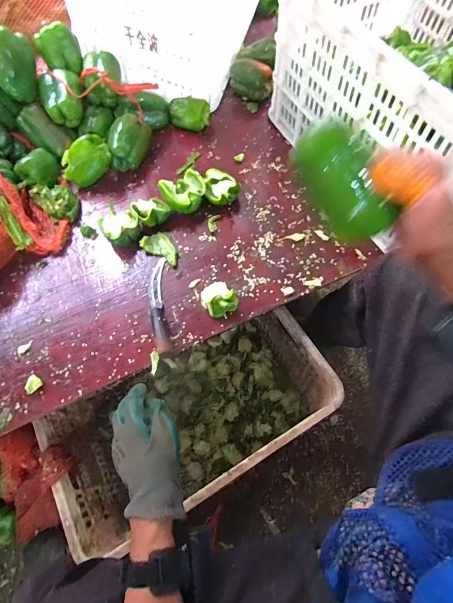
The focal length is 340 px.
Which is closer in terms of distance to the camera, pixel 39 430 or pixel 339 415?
pixel 39 430

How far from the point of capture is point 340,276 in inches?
24.69

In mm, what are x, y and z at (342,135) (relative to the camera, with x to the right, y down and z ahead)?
(93, -134, 272)

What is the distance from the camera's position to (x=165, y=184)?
66.2 cm

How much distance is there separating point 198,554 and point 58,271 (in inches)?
20.78

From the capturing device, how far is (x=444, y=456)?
41.5cm

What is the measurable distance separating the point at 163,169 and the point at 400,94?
483mm

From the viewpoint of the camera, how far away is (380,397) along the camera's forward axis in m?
0.490

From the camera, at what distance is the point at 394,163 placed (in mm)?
263

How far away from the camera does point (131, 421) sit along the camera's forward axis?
42.5cm

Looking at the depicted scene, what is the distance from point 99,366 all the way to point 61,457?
17.3cm

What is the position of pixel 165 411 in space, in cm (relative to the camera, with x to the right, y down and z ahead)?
(-8.1, 14.6, 44.7)

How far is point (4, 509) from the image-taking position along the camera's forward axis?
714mm

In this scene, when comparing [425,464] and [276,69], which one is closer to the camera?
[425,464]

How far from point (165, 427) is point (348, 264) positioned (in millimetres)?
438

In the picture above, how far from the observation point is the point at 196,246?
2.173 ft

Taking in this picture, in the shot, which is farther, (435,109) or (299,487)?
(299,487)

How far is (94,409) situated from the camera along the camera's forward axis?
0.851 m

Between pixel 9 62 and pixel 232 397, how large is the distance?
0.824 meters

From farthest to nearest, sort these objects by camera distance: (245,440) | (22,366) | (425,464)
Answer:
1. (245,440)
2. (22,366)
3. (425,464)

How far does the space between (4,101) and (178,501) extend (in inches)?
31.62

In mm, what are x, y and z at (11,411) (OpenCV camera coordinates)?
(-343, 176, 539)

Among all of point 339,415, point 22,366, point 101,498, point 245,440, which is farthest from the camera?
point 339,415
